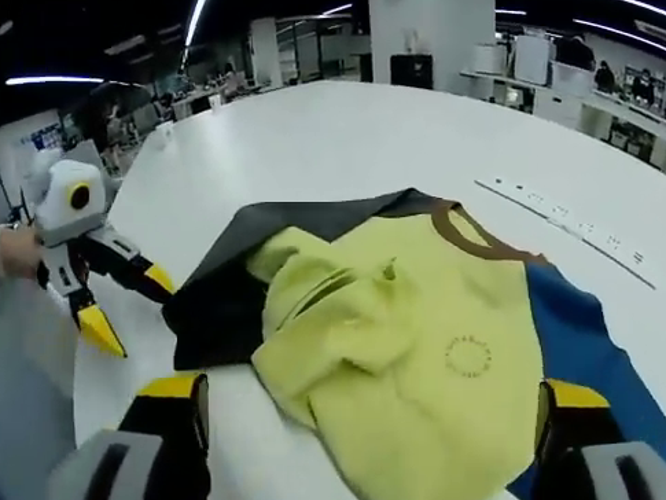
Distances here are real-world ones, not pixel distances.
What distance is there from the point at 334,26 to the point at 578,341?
672.4 centimetres

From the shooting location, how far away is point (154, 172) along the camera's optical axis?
2.087 feet

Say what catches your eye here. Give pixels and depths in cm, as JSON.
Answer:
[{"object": "blue template", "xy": [599, 360], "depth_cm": 13.8}, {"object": "garment", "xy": [393, 348], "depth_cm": 17.8}]

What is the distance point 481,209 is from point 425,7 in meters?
2.695

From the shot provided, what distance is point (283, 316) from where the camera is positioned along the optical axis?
19.1 cm

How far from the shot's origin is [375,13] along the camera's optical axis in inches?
90.54

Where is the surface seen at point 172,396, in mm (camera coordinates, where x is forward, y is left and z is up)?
(81, 58, -50)

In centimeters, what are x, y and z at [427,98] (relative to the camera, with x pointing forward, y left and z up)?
(90.6, -32.9, 55.3)

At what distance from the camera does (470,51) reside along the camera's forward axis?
2.137 metres

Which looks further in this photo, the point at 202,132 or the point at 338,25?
the point at 338,25

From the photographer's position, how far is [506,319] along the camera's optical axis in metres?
0.191

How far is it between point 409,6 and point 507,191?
277.0 cm

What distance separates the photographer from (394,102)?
0.856 m

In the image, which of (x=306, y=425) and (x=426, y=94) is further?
(x=426, y=94)

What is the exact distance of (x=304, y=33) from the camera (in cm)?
484.7

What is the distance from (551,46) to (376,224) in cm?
235.0

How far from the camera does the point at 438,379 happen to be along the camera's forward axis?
16.8cm

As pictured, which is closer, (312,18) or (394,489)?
(394,489)
